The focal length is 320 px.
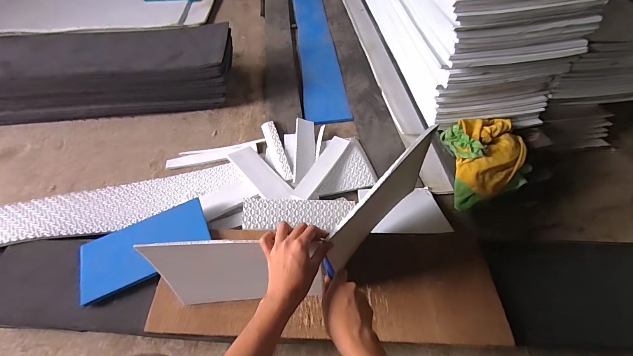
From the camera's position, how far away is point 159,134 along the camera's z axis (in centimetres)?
105.9

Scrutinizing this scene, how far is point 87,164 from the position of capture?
0.97m

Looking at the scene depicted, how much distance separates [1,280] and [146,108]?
628 millimetres

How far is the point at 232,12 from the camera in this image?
5.181 feet

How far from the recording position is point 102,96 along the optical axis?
3.263 ft

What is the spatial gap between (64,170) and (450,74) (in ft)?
3.73

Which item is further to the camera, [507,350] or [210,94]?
[210,94]

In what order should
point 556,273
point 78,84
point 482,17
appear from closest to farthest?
point 482,17 < point 556,273 < point 78,84

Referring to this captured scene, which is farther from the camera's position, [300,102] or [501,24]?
[300,102]

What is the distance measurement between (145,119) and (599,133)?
1.48 metres

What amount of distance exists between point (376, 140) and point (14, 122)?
125.1cm

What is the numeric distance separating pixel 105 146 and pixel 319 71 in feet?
2.67

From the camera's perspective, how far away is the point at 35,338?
67.2 cm

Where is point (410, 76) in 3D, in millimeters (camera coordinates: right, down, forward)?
(288, -314, 988)

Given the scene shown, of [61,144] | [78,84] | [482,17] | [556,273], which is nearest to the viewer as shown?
[482,17]

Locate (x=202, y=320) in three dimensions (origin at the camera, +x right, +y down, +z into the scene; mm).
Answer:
(-229, 283, 632)

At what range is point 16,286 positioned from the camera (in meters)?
0.69

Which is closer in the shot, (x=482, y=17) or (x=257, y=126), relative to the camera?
(x=482, y=17)

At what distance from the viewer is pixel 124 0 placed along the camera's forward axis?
1.55 meters

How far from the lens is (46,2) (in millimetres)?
1501

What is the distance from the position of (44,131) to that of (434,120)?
1.26 meters

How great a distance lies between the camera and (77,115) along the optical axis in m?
1.07

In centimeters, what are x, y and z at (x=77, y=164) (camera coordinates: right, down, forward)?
(-75.7, -4.4, 96.9)
